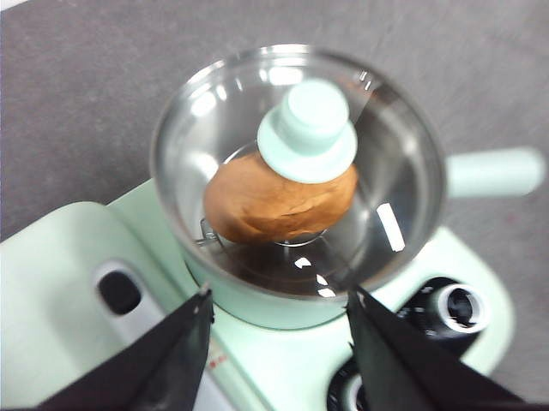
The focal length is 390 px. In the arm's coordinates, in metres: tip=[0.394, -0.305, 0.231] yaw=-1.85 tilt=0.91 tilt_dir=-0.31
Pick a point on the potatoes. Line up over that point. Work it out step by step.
Potatoes: at (279, 201)
Where the gripper would land: (274, 372)
Gap right in the picture ≈ -0.001 m
Gap up in the picture ≈ 0.064 m
Picture right, in the arm's axes = (cos(yaw), sin(yaw)) = (cos(-1.85), sin(-1.85)) = (-0.276, -0.961)
Picture up, in the arm's axes = (-sin(yaw), cos(yaw)) = (0.961, -0.276)
Move = gap right · picture right + gap up · picture up = -0.001 · (-0.276, -0.961) + 0.064 · (0.961, -0.276) = (0.062, -0.017) m
New position = tip + move = (0.394, -0.305) + (0.062, -0.017) = (0.456, -0.322) m
Distance to move = √(0.062² + (-0.017)²) = 0.064 m
Lined up to begin with (within 0.02 m)? 0.064 ≥ 0.02, so no
